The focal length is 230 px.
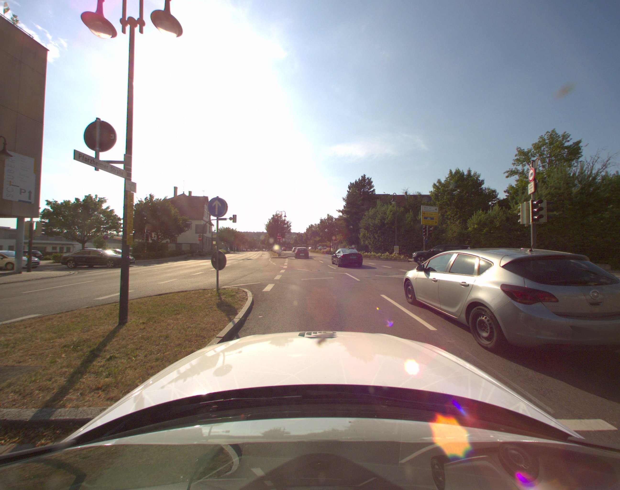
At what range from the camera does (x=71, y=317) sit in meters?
4.74

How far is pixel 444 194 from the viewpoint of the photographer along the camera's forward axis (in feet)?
120

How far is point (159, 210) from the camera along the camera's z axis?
110ft

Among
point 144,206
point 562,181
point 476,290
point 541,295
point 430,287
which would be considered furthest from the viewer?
point 144,206

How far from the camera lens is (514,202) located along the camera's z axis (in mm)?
18417

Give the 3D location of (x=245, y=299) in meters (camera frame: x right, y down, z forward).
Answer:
(-1.91, 1.53, 6.43)

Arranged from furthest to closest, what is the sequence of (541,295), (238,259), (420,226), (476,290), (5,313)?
(238,259) → (420,226) → (5,313) → (476,290) → (541,295)

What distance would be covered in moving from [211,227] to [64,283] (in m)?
47.2

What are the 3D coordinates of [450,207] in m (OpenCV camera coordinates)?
(22.50, -5.96, 38.45)

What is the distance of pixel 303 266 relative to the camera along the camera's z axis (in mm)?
17506

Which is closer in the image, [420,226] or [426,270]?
[426,270]

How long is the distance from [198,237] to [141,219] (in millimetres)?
8404

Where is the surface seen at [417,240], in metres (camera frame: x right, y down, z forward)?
(10.84, -0.36, 24.32)

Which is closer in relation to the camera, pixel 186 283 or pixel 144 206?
pixel 186 283

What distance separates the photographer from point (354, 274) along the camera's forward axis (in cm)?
1221

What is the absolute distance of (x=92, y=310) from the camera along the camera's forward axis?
5.28 meters

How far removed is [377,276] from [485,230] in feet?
48.9

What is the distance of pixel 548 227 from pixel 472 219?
494cm

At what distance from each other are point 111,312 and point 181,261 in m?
24.5

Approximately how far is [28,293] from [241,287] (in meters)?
7.40

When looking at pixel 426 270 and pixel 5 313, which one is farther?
pixel 5 313

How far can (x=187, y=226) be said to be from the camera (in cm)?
3619

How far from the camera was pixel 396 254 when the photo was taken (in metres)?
23.5
